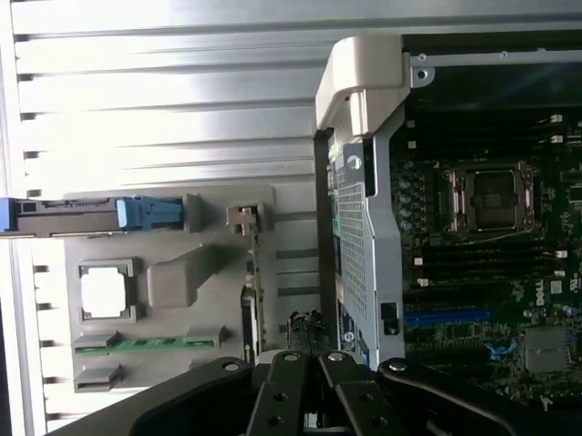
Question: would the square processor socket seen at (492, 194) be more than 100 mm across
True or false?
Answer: False

